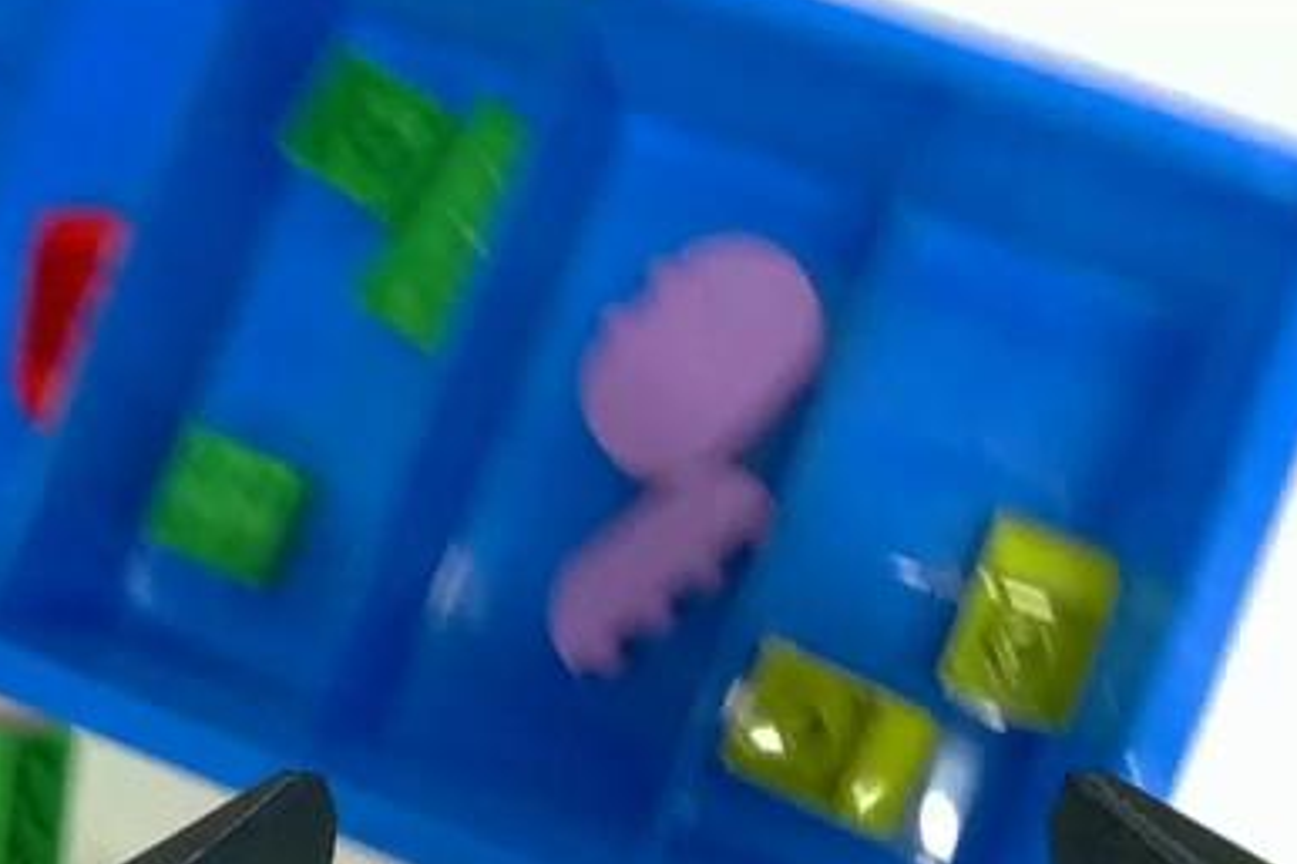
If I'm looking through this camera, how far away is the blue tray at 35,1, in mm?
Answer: 355
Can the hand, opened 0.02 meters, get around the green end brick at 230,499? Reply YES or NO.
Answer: NO
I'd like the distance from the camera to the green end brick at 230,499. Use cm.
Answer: 33.6
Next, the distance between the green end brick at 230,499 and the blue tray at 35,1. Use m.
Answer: 0.151
